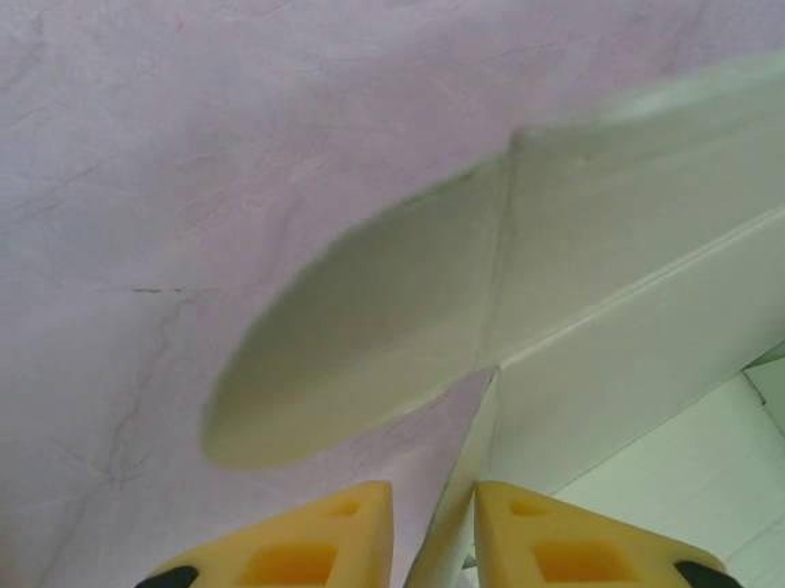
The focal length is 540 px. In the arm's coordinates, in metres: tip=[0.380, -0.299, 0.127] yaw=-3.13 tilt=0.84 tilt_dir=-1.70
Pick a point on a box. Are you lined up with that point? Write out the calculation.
Box: pixel (757, 448)
Where the gripper would land if lowered straight down: (387, 514)
Error right in the image ≈ 0.149 m
Error up in the image ≈ 0.023 m
Image right, in the arm's axes = (cos(yaw), sin(yaw)) = (cos(-3.13), sin(-3.13)) = (-1.000, -0.012)
Image up, in the arm's axes = (-sin(yaw), cos(yaw)) = (0.012, -1.000)
Move = error right × image right + error up × image up = 0.149 × (-1.000, -0.012) + 0.023 × (0.012, -1.000) = (-0.149, -0.025) m
New position = tip + move = (0.380, -0.299) + (-0.149, -0.025) = (0.231, -0.324) m
Distance to move = √((-0.149)² + (-0.025)²) = 0.151 m
Lined up (within 0.02 m)? 0.151 ≥ 0.02, so no
